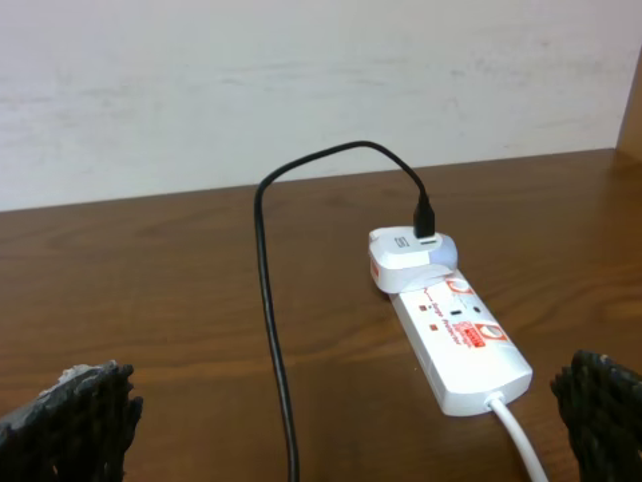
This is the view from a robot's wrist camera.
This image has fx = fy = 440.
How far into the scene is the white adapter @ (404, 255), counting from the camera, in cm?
34.3
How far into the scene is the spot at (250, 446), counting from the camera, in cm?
27.2
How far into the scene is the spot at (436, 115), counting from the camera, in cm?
61.4
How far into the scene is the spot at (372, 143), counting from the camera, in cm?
61.5
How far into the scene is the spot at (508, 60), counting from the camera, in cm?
58.8
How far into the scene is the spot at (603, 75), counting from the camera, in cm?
61.8
